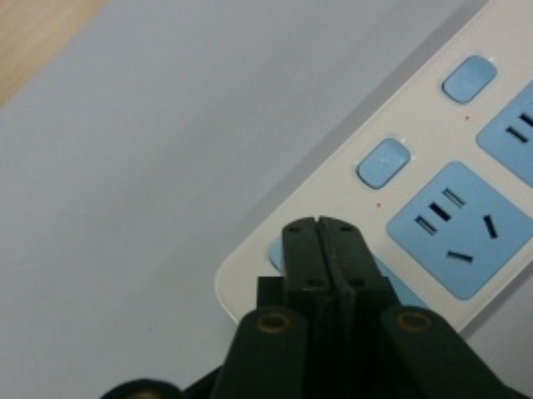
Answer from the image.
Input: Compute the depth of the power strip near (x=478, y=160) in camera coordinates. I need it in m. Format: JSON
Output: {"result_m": 0.140}
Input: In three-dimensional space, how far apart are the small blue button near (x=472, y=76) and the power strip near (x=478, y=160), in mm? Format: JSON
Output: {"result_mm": 31}
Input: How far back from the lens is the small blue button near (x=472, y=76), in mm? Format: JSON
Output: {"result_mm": 147}
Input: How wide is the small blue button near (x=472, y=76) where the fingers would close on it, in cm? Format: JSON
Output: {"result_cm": 1.1}
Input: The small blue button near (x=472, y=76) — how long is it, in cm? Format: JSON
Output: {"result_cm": 1.8}
